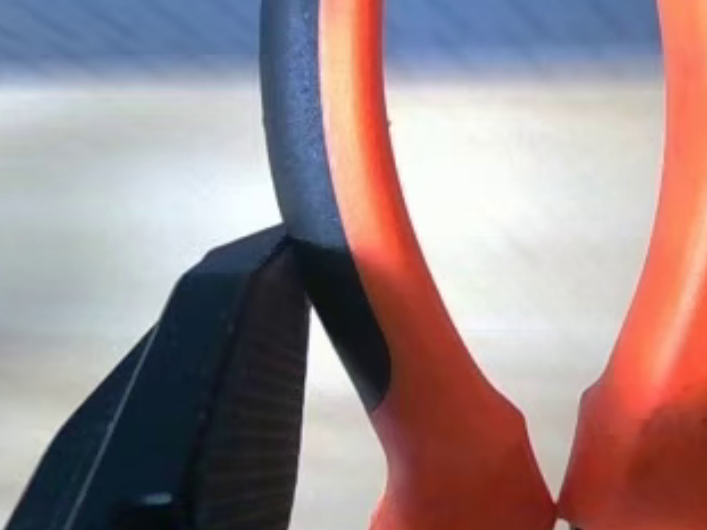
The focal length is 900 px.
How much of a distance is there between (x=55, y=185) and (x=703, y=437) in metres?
0.292

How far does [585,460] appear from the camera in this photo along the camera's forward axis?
9.2 centimetres

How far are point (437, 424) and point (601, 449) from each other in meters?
0.017

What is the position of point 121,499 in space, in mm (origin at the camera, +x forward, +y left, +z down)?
(65, 16, 16)

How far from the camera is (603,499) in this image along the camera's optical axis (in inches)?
3.58

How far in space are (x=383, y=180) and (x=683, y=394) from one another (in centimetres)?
3.6

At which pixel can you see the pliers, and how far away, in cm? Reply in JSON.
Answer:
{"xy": [701, 164], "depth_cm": 8.5}

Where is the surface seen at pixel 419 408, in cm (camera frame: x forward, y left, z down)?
(9.0, -0.7, 1.4)

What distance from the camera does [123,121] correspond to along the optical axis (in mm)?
344

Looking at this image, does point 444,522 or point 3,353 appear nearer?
point 444,522

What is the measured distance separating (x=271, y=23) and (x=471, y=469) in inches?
1.92

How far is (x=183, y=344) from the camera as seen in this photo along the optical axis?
76 millimetres

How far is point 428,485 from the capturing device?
92 millimetres

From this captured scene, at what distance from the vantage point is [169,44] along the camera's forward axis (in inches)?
12.63

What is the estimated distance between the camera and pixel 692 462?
8.8 centimetres

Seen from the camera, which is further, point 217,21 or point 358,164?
point 217,21

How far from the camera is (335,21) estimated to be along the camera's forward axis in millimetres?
87

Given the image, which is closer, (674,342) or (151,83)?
(674,342)
